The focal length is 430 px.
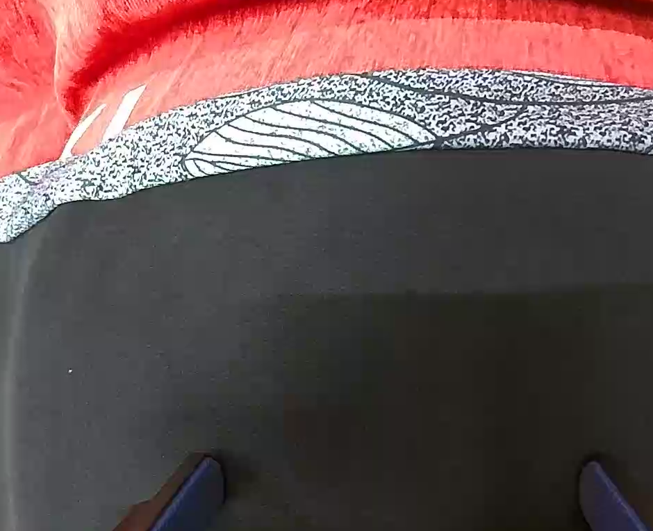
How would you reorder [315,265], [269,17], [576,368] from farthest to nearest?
[269,17] > [315,265] > [576,368]

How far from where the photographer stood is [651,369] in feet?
0.314

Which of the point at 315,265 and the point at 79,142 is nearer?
the point at 315,265

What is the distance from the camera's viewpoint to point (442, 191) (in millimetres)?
125

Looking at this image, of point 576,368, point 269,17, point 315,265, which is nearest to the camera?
point 576,368

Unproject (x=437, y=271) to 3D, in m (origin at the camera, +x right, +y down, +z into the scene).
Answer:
(0.031, 0.001, 0.118)

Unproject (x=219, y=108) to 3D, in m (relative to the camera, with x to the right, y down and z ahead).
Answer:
(-0.039, -0.056, 0.141)

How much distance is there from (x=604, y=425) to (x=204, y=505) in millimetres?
113

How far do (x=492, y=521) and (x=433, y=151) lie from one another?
0.111 m

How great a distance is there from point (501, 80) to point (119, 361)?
0.154m

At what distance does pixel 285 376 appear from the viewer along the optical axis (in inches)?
4.64

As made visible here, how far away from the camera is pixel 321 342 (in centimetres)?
11.9

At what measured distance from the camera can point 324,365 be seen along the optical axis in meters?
0.116

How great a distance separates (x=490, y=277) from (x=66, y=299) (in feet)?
0.510

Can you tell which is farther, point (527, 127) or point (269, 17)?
point (269, 17)

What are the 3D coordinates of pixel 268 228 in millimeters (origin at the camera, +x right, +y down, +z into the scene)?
(-18, -12, 135)

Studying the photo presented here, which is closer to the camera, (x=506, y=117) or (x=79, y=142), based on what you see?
(x=506, y=117)

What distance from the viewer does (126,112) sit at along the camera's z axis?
200 mm

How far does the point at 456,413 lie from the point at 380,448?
0.023 metres

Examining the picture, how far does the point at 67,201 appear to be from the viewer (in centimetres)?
17.1

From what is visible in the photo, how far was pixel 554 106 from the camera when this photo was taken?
0.382 feet

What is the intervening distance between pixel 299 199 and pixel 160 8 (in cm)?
12.8

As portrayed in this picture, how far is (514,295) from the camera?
4.39 inches
